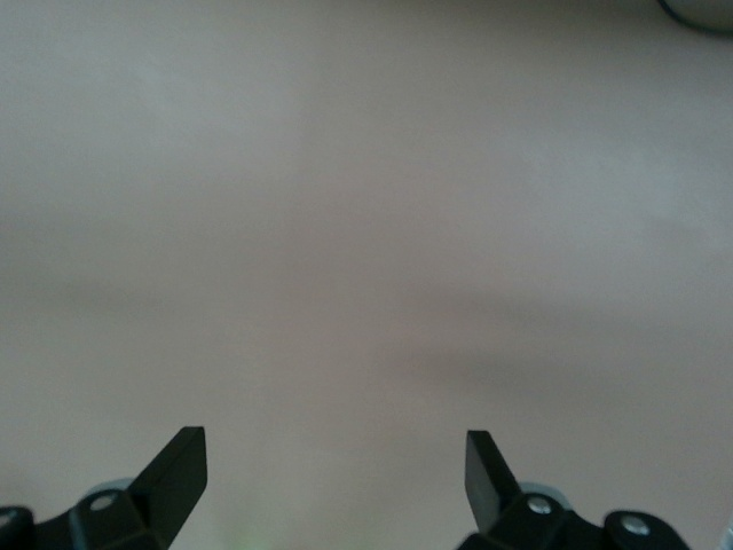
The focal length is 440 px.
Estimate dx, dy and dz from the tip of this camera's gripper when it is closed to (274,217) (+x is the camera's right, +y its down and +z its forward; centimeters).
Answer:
(-11.0, -13.5, 39.9)

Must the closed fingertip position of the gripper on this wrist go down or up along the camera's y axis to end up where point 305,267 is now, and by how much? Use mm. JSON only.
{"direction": "up", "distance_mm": 72}

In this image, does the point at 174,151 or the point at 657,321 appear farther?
the point at 657,321

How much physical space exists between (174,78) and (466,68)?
1.151 feet

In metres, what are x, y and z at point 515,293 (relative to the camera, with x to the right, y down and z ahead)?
(0.196, 0.023, 0.593)

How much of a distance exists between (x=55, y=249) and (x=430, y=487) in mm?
611

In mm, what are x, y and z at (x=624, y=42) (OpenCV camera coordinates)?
(308, -282, 529)

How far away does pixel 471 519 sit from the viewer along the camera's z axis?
669 mm

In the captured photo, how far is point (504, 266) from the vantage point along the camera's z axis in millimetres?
585

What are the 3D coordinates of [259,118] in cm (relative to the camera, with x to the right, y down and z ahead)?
(-13.4, -19.3, 53.9)

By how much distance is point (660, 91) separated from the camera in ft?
1.775

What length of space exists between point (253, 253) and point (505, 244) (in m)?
0.327

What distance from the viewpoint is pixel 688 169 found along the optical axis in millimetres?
562

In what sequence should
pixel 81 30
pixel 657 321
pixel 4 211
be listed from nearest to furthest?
pixel 81 30 → pixel 4 211 → pixel 657 321

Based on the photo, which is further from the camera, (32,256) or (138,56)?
(32,256)

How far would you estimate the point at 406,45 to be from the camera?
525mm

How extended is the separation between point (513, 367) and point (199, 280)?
1.448 ft

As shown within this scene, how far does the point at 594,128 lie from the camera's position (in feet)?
1.801

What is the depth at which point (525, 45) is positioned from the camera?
1.731ft

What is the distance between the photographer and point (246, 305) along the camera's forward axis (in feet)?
1.922

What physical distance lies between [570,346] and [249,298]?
0.444 metres

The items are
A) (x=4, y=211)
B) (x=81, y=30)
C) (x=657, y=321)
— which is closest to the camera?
(x=81, y=30)

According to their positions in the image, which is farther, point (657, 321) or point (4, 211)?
point (657, 321)

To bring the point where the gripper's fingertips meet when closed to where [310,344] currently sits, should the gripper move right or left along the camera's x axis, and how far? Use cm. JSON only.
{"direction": "left", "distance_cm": 6.8}

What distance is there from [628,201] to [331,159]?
38.5 centimetres

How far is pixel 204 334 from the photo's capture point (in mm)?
593

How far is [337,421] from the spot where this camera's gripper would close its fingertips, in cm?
48.8
